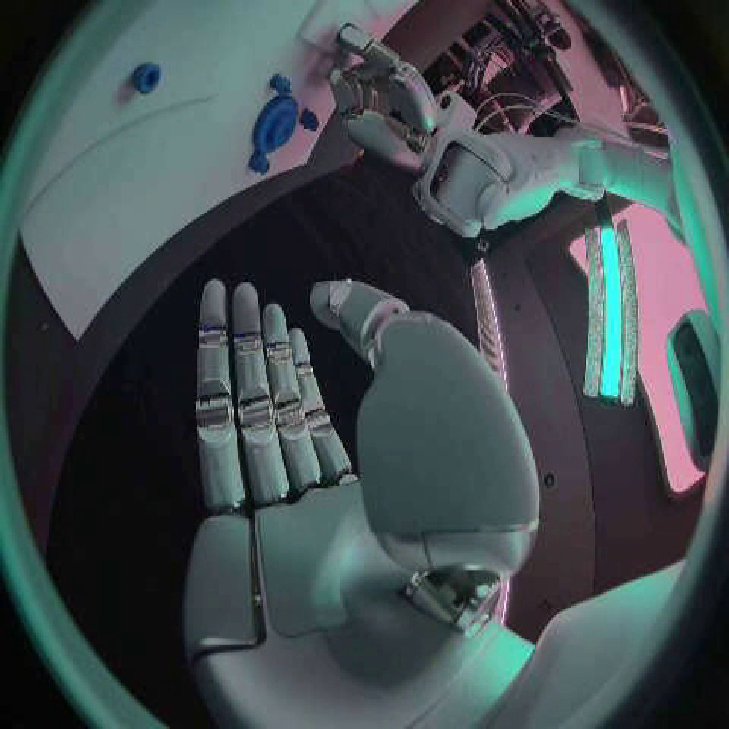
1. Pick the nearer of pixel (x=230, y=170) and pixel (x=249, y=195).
Pixel (x=230, y=170).
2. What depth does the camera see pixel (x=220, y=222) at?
Approx. 194 millimetres.
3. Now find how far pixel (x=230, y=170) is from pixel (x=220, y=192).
Approx. 23 millimetres.
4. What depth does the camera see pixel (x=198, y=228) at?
Approx. 166 millimetres.
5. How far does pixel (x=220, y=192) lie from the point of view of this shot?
Approx. 166 millimetres.
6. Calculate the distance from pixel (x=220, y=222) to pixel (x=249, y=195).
Approx. 67 millimetres.
